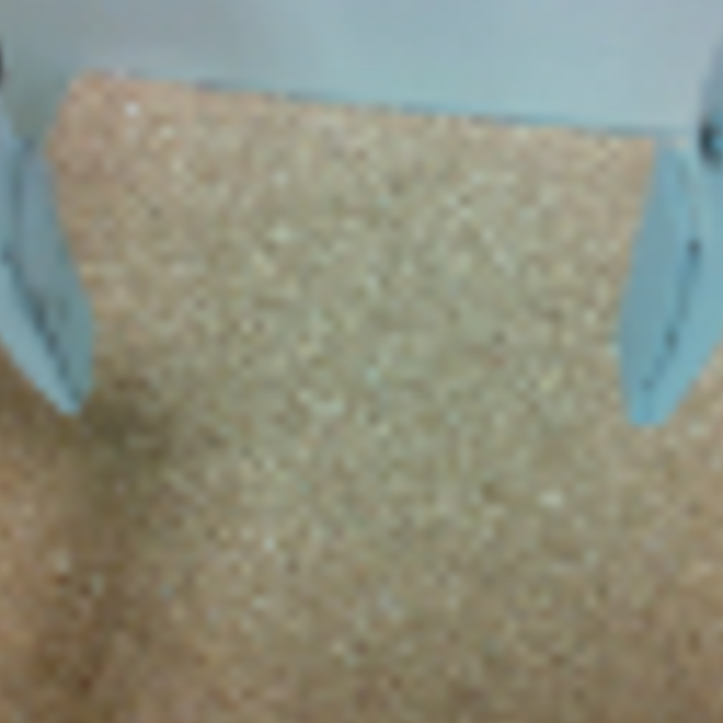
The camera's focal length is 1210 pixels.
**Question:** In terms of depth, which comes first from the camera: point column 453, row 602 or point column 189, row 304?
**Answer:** point column 453, row 602

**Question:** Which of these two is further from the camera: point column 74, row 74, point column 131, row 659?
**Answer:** point column 74, row 74

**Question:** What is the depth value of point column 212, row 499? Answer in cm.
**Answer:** 36.8 cm

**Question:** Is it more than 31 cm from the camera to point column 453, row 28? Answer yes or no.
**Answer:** yes

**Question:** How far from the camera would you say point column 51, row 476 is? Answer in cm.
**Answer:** 37.2 cm

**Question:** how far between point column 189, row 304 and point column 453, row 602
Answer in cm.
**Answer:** 13.9 cm

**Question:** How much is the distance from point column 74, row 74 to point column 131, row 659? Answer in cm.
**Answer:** 24.7 cm

